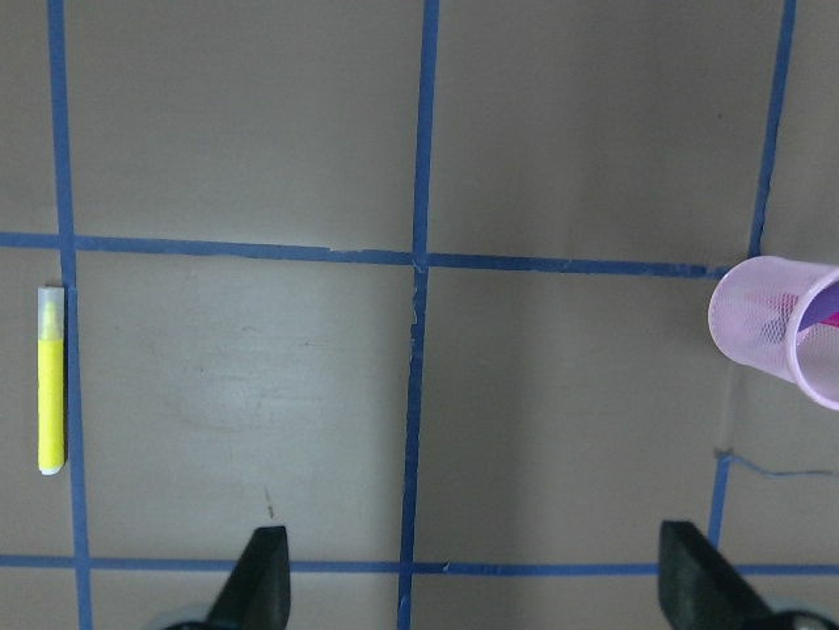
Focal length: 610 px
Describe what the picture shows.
A gray surface marked with a grid of blue lines holds a yellow marker-like stick on the left and a pink mesh cup lying on its side on the right, with dark gripper fingers at the bottom edge.
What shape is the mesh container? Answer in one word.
Cylindrical
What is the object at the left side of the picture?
It is a yellow marker or highlighter with a paler section at one end.
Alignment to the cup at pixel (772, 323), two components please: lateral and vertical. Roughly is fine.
8 inches to the right, 1 inch up
